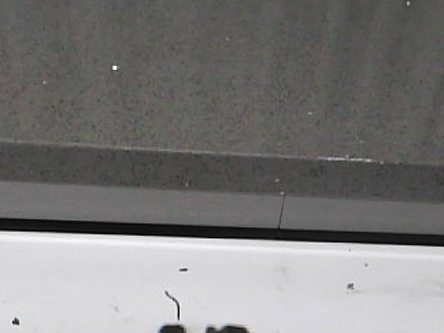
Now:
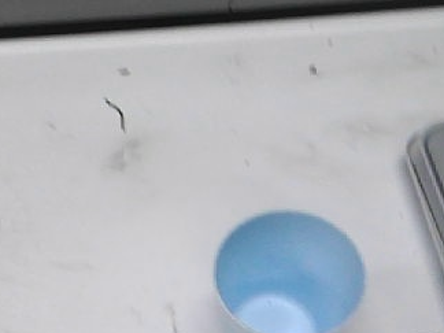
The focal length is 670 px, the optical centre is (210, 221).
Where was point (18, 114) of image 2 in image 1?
[87, 295]
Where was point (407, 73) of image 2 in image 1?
[437, 299]
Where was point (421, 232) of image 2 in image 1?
out of view
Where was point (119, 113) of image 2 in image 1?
[176, 304]
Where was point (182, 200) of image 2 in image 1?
out of view
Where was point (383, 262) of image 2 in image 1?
out of view
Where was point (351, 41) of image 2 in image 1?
[386, 266]
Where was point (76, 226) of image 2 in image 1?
out of view
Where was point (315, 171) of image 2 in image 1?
out of view
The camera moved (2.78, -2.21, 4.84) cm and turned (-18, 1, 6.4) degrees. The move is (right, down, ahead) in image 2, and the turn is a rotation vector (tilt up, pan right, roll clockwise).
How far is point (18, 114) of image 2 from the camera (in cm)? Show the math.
In image 1: (87, 295)
Lens distortion: small
With the camera's turn undone = (87, 295) rotated by (18, -1, -6.4) degrees = (70, 97)
Parallax in x = 70 - 18 = 52 px
Pixels from centre = 70 - 210 = -140 px
Depth = (focal length × move right - pixels from centre × move ahead) / parallax = (670 × 2.78 - (-140) × 4.84) / 52 = (1862.6 - (-677.6)) / 52 = 2540.2 / 52 = 48.8 cm
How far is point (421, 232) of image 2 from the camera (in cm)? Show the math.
In image 1: out of view, so can't triangulate
Depth by eye ≈ 44.2 cm
